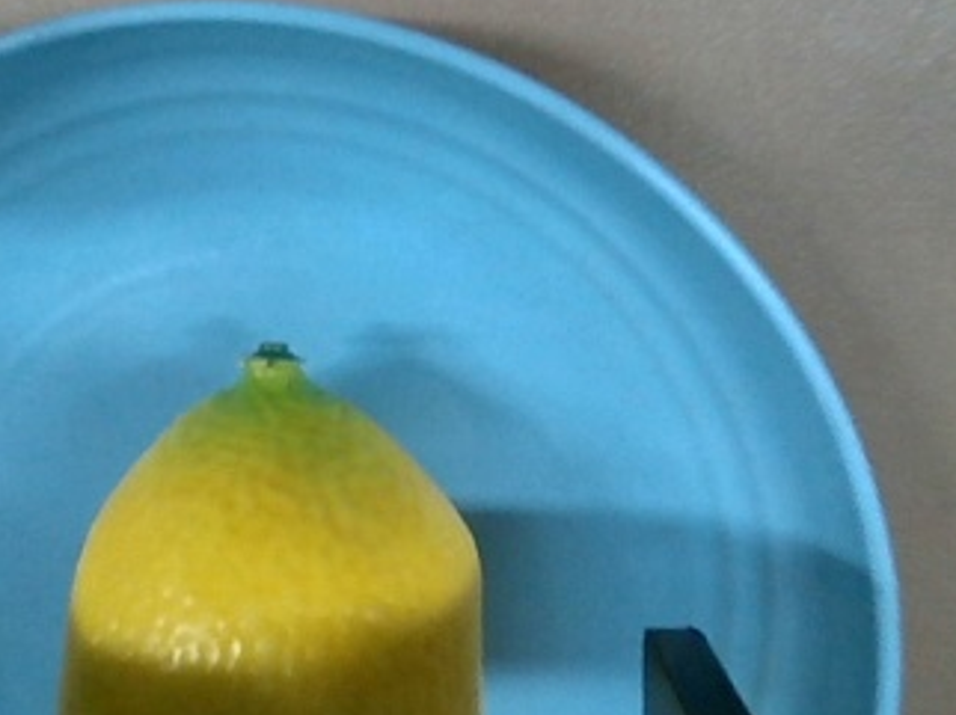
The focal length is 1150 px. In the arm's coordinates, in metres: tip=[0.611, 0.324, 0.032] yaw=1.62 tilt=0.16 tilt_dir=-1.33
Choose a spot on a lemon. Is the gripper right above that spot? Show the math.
Lemon: at (274, 660)
Where the gripper would land: (308, 648)
Offset right in the picture ≈ 0.003 m
Offset up in the picture ≈ 0.014 m
Picture right, in the arm's axes = (cos(yaw), sin(yaw)) = (cos(1.62), sin(1.62)) = (-0.049, 0.999)
Picture up, in the arm's axes = (-sin(yaw), cos(yaw)) = (-0.999, -0.049)
Move = offset right * picture right + offset up * picture up = 0.003 * (-0.049, 0.999) + 0.014 * (-0.999, -0.049) = (-0.014, 0.002) m
New position = tip + move = (0.611, 0.324) + (-0.014, 0.002) = (0.597, 0.326) m
Distance to move = sqrt((-0.014)^2 + 0.002^2) = 0.014 m
Lined up (within 0.02 m)? 0.014 < 0.02, so yes
